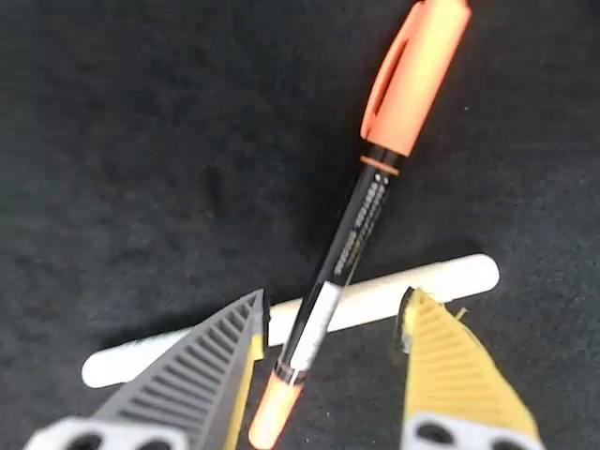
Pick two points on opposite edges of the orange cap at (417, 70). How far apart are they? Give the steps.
Actual size ~ 1.6 cm
Endpoints: (385, 56), (441, 81)
Size in pixels = sqrt((441 - 385)**2 + (81 - 56)**2) = 61 px
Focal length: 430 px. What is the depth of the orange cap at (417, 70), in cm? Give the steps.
Depth = focal length * actual size / size in pixels = 430 * 1.6 / 61 = 11.3 cm
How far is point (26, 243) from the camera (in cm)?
15.5
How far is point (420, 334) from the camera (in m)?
0.10
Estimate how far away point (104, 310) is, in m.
0.16
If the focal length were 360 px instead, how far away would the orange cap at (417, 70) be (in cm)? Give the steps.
Depth = focal length * actual size / size in pixels = 360 * 1.6 / 61 = 9.4 cm
